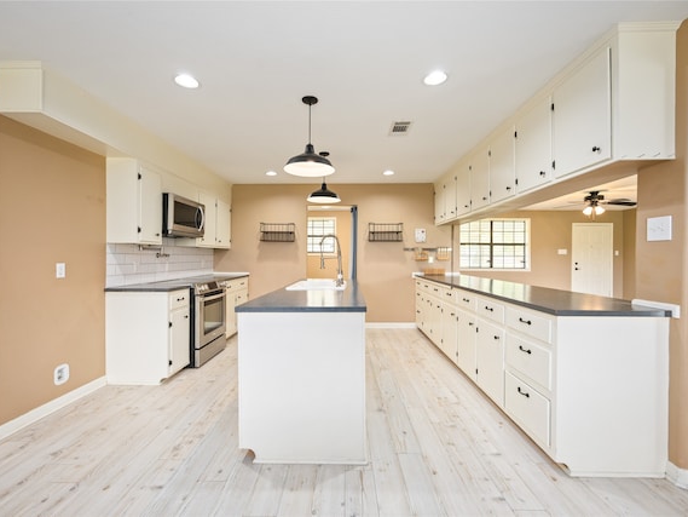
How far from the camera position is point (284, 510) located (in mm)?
1570

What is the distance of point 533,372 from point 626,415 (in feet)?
1.53

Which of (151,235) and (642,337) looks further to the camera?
(151,235)

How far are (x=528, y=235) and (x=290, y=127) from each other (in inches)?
252

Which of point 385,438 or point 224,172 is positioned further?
point 224,172

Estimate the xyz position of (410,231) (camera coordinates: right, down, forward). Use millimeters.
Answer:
(1111, -447, 5476)

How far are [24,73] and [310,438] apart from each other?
9.75 ft

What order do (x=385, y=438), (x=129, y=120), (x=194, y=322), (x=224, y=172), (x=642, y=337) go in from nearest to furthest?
1. (x=642, y=337)
2. (x=385, y=438)
3. (x=129, y=120)
4. (x=194, y=322)
5. (x=224, y=172)

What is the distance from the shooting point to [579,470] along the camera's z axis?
5.98 feet

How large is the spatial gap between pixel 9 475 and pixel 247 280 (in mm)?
3691

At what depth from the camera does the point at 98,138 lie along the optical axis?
8.45 feet

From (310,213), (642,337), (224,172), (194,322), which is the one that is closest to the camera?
(642,337)

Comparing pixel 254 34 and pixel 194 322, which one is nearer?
pixel 254 34

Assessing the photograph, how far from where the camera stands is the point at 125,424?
7.75ft

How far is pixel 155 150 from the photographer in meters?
3.37

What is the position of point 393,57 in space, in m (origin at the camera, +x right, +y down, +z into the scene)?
(0.31, -1.25, 2.03)

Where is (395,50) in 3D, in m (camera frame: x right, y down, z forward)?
(0.31, -1.25, 1.96)

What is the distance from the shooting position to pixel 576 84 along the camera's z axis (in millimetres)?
2064

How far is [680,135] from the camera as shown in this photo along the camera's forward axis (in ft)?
5.62

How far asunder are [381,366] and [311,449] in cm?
179

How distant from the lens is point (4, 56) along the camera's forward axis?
6.69 ft

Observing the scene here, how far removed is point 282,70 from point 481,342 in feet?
8.57

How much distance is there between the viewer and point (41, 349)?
244 centimetres
